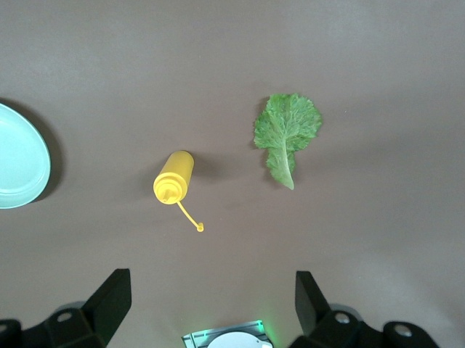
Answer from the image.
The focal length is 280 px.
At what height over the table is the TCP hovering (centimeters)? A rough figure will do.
I'd estimate 38 cm.
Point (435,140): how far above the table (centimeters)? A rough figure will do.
Its height is 0 cm.
